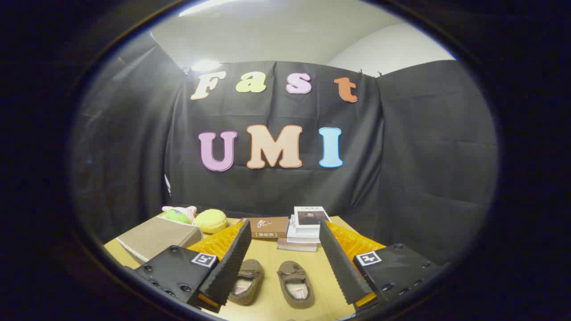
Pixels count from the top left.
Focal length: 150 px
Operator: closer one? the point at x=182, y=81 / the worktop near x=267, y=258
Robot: the worktop near x=267, y=258
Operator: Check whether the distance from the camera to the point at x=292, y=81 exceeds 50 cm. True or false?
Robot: true
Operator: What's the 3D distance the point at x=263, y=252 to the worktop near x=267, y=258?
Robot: 5.1 cm
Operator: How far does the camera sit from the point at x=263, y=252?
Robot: 50.7 cm
